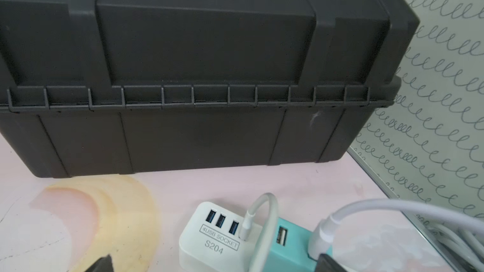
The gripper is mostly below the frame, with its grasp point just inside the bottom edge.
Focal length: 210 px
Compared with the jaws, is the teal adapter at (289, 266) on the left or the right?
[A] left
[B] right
B
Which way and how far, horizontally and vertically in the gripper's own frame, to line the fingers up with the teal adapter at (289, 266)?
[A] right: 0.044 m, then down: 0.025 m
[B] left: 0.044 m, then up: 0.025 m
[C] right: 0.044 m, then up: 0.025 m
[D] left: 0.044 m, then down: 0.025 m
A
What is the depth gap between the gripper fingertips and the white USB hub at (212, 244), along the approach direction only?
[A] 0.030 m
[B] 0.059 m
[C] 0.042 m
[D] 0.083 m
B
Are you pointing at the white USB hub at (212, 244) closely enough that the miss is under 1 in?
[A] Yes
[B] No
B
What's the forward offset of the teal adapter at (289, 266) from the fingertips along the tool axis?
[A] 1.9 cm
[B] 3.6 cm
A
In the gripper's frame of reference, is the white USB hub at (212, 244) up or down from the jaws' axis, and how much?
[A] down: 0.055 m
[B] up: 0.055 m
A
